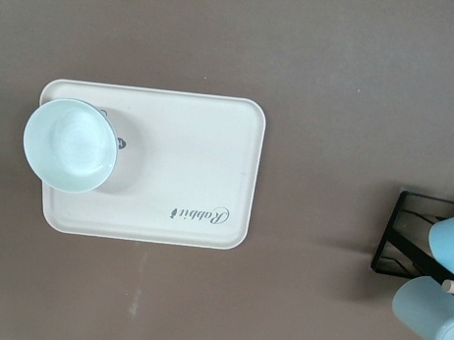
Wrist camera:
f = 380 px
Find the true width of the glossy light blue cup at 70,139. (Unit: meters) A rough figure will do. 0.12 m.
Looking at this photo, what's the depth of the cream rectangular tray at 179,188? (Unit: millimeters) 558 mm.
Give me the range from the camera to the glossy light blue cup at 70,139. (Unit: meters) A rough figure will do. 0.52 m.
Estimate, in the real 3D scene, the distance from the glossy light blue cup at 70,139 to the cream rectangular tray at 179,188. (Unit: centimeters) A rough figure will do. 17 cm.
